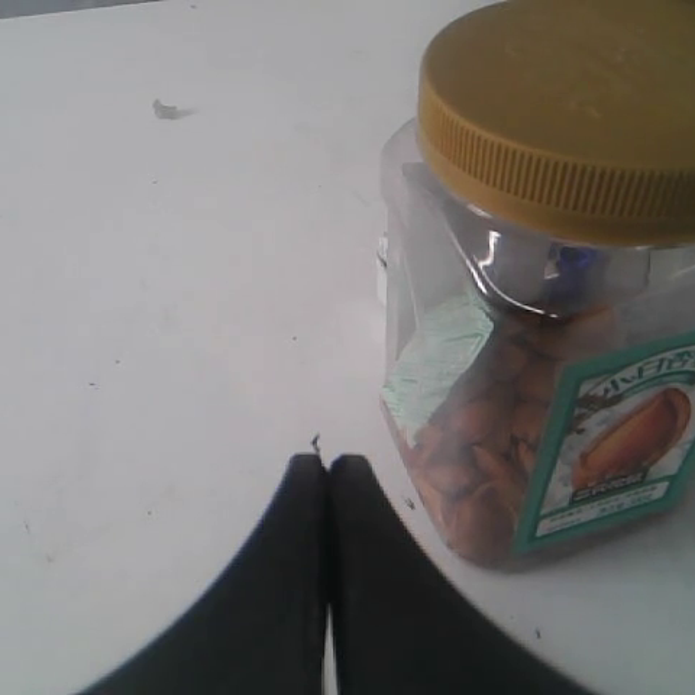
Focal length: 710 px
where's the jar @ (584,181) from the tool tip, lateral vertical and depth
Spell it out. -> five centimetres to the right; five centimetres up; four centimetres forward
